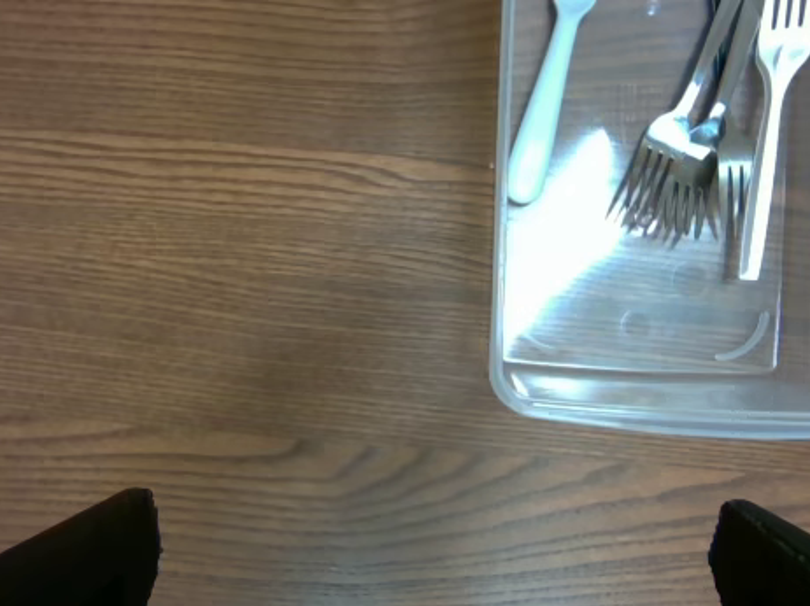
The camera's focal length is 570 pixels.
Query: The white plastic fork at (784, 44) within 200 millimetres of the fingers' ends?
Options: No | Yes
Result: No
